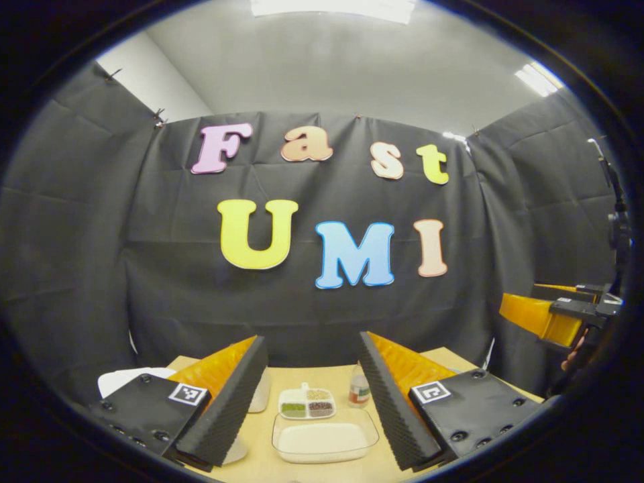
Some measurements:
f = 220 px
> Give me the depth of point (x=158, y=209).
0.781m
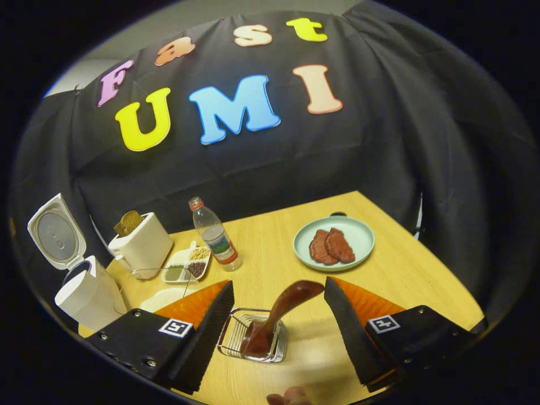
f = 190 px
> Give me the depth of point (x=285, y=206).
0.826m
